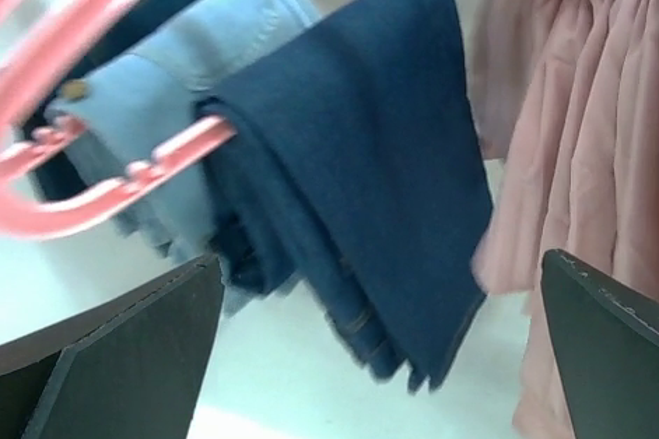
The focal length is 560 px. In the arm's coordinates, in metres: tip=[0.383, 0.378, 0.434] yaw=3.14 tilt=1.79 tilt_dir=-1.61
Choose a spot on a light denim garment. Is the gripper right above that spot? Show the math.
Light denim garment: at (135, 102)
Going straight down, the gripper lands: below the image
Error right in the image ≈ -0.172 m
Error up in the image ≈ 0.210 m
Image right, in the arm's axes = (cos(yaw), sin(yaw)) = (cos(3.14), sin(3.14)) = (-1.000, 0.002)
Image up, in the arm's axes = (-sin(yaw), cos(yaw)) = (-0.002, -1.000)
Move = error right · image right + error up · image up = -0.172 · (-1.000, 0.002) + 0.210 · (-0.002, -1.000) = (0.172, -0.210) m
Target = tip + move = (0.383, 0.378) + (0.172, -0.210) = (0.555, 0.168) m
Distance to move = √(0.172² + (-0.210)²) = 0.271 m
Lined up (within 0.02 m)? 0.271 ≥ 0.02, so no
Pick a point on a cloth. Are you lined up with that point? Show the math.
Cloth: at (351, 169)
Going straight down, the gripper lands: below the image
Error right in the image ≈ -0.037 m
Error up in the image ≈ 0.161 m
Image right, in the arm's axes = (cos(yaw), sin(yaw)) = (cos(3.14), sin(3.14)) = (-1.000, 0.002)
Image up, in the arm's axes = (-sin(yaw), cos(yaw)) = (-0.002, -1.000)
Move = error right · image right + error up · image up = -0.037 · (-1.000, 0.002) + 0.161 · (-0.002, -1.000) = (0.037, -0.161) m
Target = tip + move = (0.383, 0.378) + (0.037, -0.161) = (0.420, 0.217) m
Distance to move = √(0.037² + (-0.161)²) = 0.165 m
Lined up (within 0.02 m)? 0.165 ≥ 0.02, so no
